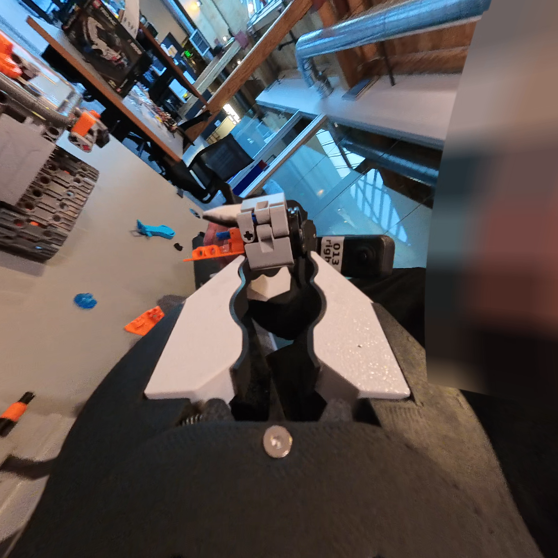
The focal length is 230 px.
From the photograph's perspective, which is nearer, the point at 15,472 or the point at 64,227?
the point at 15,472

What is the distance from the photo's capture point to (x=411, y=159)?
315.1cm

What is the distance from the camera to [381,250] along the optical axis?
22.0 cm

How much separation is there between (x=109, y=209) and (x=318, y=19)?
4848 millimetres

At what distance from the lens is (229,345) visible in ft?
0.246

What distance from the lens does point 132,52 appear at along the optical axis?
121.9 centimetres

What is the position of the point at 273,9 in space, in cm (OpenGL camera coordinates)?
(-9.2, 437.1, -380.0)

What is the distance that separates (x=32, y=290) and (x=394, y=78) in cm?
445.4

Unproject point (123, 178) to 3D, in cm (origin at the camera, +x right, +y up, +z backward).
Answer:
(-28.3, 18.3, -42.8)

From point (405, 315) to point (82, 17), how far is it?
2.050 metres

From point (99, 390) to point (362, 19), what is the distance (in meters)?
3.597

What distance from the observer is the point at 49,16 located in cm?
319.3

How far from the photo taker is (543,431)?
20.2cm

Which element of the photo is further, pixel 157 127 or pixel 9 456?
pixel 157 127

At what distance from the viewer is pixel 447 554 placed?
0.036m

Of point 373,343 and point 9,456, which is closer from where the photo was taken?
point 373,343

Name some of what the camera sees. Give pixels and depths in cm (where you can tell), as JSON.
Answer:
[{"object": "grey brick assembly", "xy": [265, 238], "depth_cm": 13.6}, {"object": "orange plate", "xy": [145, 323]}, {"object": "black wheel", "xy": [305, 235]}, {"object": "tracked model", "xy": [36, 196], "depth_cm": 17.7}]

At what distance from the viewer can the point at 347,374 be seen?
0.067 m
